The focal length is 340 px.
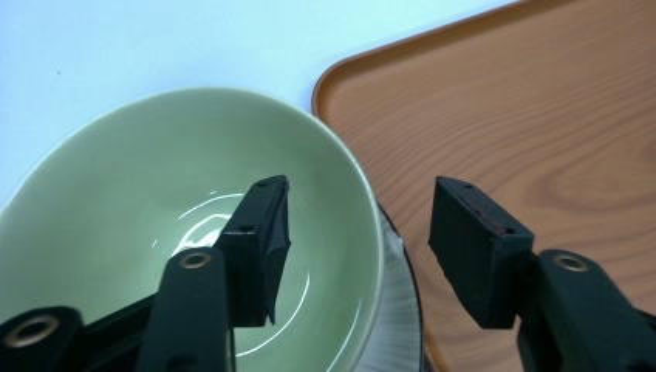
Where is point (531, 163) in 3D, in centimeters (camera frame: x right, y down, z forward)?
(11.5, -1.3, 19.0)

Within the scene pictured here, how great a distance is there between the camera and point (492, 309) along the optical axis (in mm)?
76

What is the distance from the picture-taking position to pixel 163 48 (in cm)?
22.3

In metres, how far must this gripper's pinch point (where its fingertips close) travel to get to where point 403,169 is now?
0.08

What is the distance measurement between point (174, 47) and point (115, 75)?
0.135 ft

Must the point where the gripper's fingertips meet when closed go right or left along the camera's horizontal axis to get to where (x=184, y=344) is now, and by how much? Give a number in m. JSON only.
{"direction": "left", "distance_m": 0.030}

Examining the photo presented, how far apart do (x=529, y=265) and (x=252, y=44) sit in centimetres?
21.1

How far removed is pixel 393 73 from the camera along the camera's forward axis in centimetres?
21.5

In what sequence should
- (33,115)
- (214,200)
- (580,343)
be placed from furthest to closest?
(33,115) > (214,200) > (580,343)

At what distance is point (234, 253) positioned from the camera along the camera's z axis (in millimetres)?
73

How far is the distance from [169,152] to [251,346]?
0.315 feet

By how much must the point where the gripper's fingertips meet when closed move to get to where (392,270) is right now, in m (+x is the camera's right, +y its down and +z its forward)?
(0.018, 0.029, 0.032)

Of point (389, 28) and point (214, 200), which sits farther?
point (389, 28)

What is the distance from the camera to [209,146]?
154mm

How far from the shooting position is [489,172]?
0.19 meters

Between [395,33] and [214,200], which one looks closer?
[214,200]

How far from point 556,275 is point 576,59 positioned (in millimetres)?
218

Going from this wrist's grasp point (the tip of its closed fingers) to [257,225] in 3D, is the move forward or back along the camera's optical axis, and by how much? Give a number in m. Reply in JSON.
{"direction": "back", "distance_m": 0.038}

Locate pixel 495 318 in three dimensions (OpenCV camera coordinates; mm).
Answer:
(38, 30, 76)

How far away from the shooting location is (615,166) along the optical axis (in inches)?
7.40

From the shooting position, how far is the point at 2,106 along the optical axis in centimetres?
20.7

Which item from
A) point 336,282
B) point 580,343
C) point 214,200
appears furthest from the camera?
point 214,200

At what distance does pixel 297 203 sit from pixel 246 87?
93mm

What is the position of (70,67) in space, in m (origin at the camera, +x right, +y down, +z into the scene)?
(-0.169, -0.078, 0.218)

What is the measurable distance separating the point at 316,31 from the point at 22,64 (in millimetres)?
194

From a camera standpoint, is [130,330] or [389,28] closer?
[130,330]

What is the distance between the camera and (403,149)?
0.19 m
